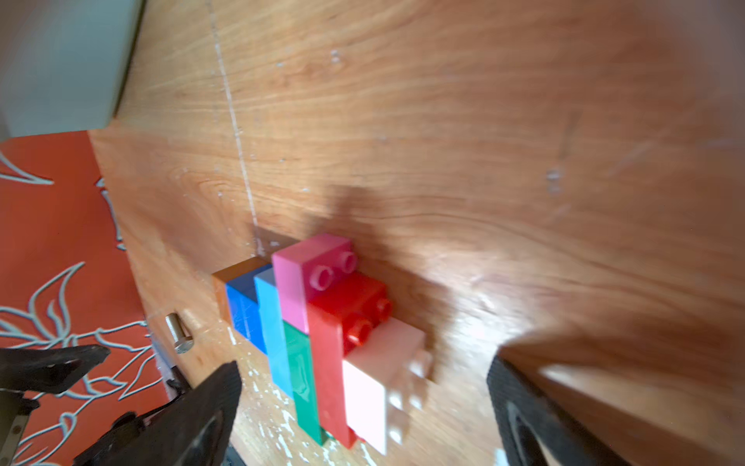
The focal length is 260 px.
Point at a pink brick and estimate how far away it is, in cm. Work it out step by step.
Position in the image: (311, 264)
Opposite edges: (278, 251), (328, 288)
Span in the image = √((328 − 278)² + (288 − 251)²) = 62 px
Actual span ≈ 2.6 cm
Distance from the camera = focal length × actual span ÷ span in the image = 260 × 2.6 ÷ 62 = 10.9 cm
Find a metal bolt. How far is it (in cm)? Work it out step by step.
Position in the image: (182, 342)
Opposite edges: (173, 312), (186, 351)
Span in the image = √((186 − 173)² + (351 − 312)²) = 41 px
Actual span ≈ 6.0 cm
Distance from the camera = focal length × actual span ÷ span in the image = 260 × 6.0 ÷ 41 = 38.0 cm
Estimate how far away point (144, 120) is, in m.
0.266
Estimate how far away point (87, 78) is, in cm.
24.8
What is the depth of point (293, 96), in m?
0.125
